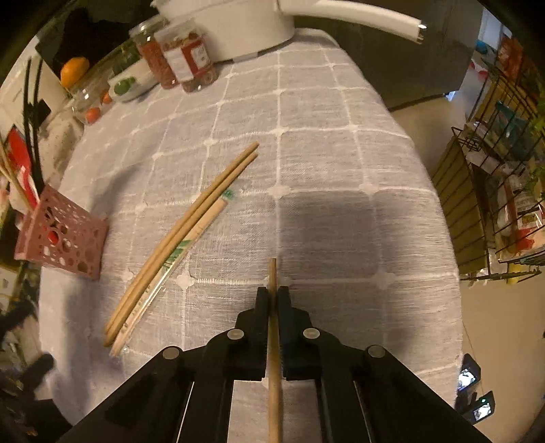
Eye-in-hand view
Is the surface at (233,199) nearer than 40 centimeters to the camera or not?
yes
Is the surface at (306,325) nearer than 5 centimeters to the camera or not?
no
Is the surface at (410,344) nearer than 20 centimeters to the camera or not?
yes
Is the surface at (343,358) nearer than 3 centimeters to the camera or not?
no
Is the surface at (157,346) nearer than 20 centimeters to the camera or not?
yes
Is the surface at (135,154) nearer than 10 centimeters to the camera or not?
no
